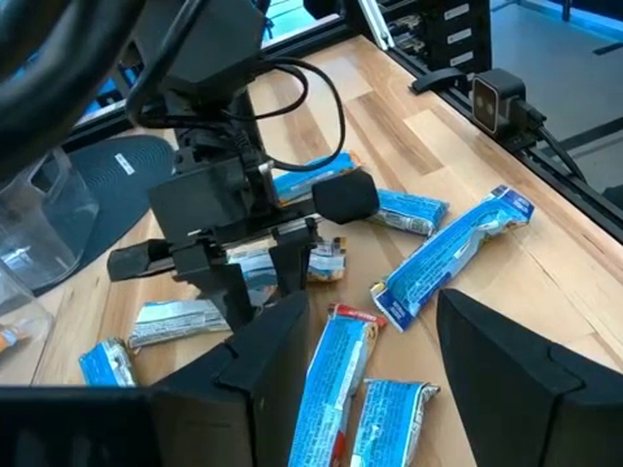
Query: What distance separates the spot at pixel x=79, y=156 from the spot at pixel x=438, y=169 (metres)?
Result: 0.606
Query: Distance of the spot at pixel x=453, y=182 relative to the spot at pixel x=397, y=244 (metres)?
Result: 0.085
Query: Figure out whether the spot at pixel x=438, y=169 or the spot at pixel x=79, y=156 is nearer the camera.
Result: spot at pixel x=438, y=169
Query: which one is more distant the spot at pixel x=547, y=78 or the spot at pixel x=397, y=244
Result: spot at pixel x=547, y=78
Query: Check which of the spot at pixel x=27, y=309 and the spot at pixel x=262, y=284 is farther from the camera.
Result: spot at pixel x=27, y=309
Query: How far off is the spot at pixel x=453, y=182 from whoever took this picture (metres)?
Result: 0.364
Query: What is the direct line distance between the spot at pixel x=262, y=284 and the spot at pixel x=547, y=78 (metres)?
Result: 2.210
